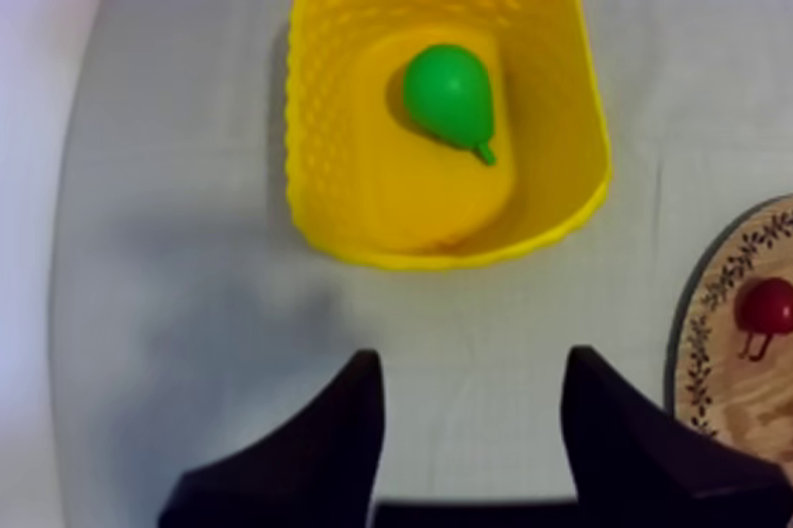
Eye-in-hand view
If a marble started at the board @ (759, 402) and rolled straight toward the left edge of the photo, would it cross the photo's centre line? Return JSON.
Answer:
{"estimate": "yes"}
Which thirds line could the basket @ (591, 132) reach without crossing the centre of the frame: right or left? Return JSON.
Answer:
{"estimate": "right"}
